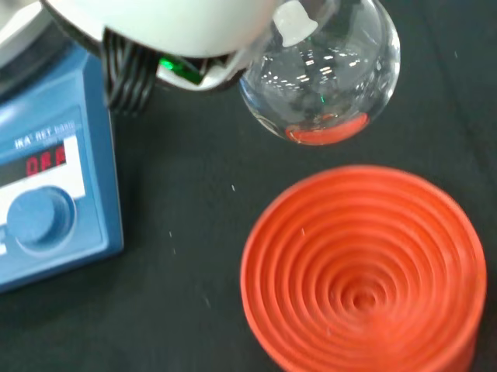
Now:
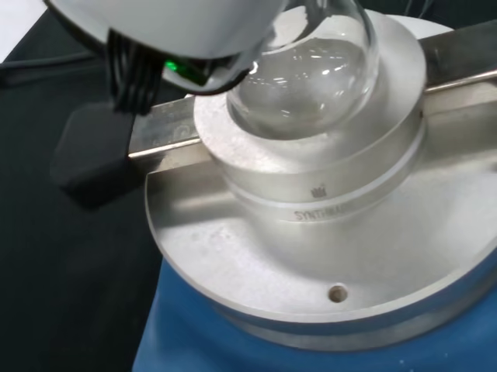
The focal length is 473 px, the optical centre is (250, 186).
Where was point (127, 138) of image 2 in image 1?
out of view
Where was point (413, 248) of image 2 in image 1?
out of view
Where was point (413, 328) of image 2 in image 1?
[5, 82]
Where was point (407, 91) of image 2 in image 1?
out of view
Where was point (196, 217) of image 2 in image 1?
out of view
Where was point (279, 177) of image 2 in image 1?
out of view
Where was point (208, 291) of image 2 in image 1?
out of view
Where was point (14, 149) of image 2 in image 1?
out of view
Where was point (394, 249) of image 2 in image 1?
out of view
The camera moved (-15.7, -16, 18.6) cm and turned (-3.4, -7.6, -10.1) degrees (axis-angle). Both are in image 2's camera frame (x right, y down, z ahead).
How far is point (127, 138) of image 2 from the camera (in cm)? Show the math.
Same point in image 1: out of view, so can't triangulate
Depth ≈ 17.6 cm
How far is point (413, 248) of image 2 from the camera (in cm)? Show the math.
Same point in image 1: out of view, so can't triangulate
Depth ≈ 14.3 cm
